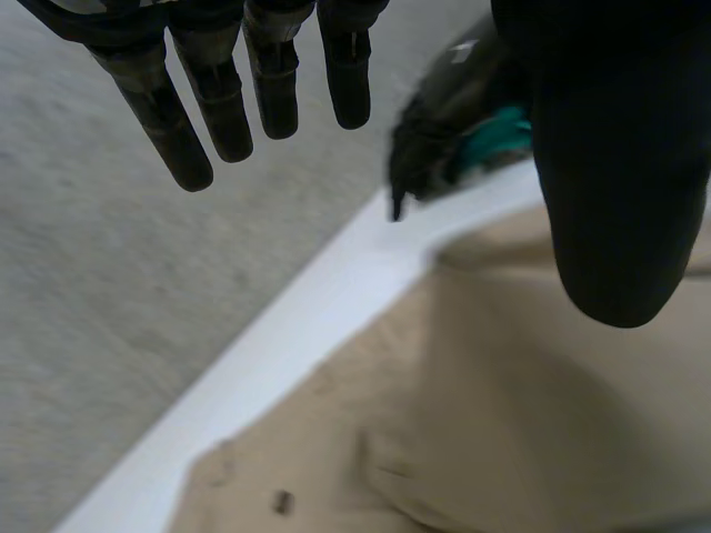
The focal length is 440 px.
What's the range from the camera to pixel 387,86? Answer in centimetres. 102.2
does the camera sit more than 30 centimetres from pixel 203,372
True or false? True.
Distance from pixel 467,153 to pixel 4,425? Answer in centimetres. 71.7
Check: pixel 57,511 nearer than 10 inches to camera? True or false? False.
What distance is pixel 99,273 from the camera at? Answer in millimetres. 648
